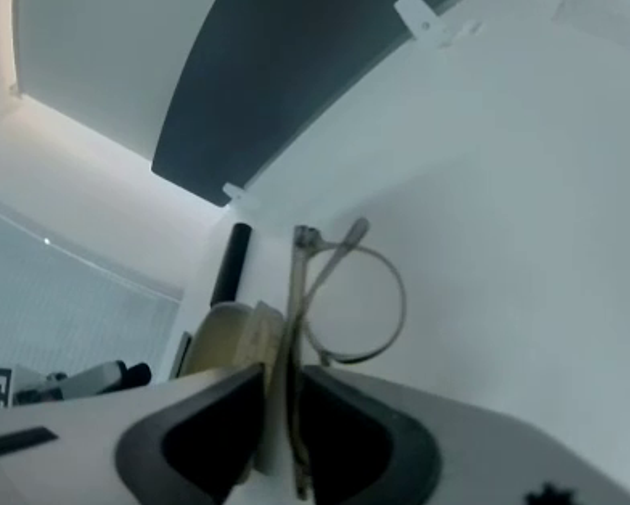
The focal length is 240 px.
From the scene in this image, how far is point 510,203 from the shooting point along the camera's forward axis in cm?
12.8

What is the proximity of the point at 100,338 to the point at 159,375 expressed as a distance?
230 millimetres

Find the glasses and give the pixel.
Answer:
(291, 316)

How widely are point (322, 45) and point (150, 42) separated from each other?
18.62 inches

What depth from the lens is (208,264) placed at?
0.61 metres

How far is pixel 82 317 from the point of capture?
1.790 feet

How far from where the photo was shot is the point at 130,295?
66.8 cm

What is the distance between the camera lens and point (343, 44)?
294 mm

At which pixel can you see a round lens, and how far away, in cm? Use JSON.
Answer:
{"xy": [357, 306], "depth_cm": 19.3}

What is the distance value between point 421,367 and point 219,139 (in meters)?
0.53

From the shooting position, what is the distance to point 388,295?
0.17m

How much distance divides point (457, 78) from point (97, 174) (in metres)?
1.03

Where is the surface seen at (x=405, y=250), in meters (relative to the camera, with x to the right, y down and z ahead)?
(0.068, -0.002, 0.177)

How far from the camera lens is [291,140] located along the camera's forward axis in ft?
1.53

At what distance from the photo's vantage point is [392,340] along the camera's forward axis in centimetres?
15.0

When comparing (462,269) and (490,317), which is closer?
(490,317)

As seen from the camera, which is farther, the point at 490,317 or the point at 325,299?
the point at 325,299

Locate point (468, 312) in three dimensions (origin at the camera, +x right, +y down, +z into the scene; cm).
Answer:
(8.8, 3.5, 12.8)

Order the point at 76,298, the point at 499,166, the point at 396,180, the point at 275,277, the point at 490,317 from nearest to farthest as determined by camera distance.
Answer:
the point at 490,317
the point at 499,166
the point at 396,180
the point at 275,277
the point at 76,298
